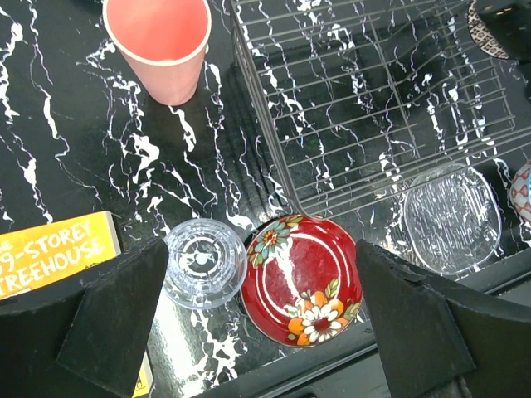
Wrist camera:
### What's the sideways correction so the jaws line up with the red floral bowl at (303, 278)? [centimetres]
4.6 cm right

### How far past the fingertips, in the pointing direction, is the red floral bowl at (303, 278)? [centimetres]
10.6 cm

